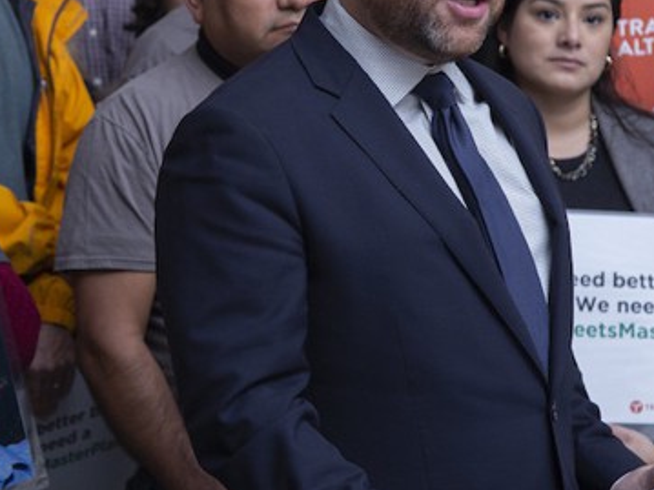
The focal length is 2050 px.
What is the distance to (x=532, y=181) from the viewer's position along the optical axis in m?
3.55

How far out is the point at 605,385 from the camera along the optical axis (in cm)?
475

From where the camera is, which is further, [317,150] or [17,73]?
[17,73]

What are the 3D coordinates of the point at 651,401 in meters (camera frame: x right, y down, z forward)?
(0.74, 0.36, 4.75)

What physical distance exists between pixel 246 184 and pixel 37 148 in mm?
2223

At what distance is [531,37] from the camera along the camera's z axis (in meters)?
5.26

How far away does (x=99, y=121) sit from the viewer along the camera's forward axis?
480 cm

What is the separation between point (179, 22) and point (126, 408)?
153cm

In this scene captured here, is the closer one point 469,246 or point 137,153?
point 469,246

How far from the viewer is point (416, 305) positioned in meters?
3.18

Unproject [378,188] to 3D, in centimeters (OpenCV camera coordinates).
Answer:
(8, -9, 321)

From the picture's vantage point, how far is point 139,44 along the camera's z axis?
572 centimetres

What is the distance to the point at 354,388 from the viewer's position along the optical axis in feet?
10.6

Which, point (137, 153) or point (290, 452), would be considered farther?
point (137, 153)

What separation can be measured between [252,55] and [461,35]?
1.66m

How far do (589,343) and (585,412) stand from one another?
1211mm

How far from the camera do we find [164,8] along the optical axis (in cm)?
621

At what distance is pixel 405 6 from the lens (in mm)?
3285

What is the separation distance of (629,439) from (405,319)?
4.55 ft

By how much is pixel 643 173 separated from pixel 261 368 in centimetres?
237

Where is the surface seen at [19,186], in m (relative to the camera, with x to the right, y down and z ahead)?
(-0.79, -0.15, 5.22)
